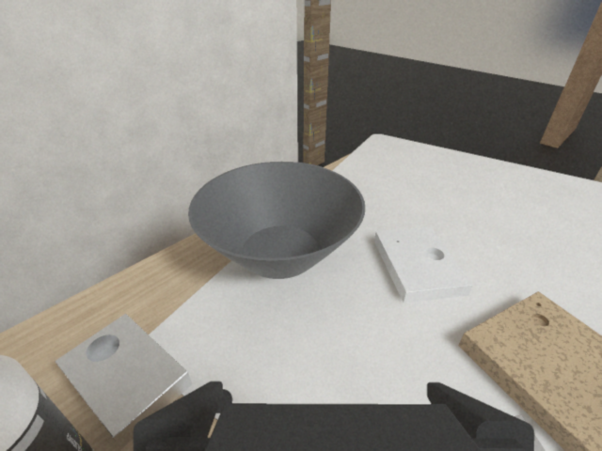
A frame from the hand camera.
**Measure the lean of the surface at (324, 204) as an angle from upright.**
34 degrees

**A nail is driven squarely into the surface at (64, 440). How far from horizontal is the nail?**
0 degrees

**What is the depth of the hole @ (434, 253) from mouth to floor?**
10 mm

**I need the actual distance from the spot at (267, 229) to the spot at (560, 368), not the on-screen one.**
348 mm

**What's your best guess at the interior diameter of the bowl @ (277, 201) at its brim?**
196 mm

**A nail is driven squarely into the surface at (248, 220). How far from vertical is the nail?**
55 degrees

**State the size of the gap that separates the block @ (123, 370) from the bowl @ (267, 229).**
101 mm

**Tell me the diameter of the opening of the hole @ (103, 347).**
28 mm

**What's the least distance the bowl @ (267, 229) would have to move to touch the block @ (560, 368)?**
141 mm

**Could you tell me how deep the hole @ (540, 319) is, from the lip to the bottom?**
6 mm

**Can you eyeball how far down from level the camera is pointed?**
37 degrees

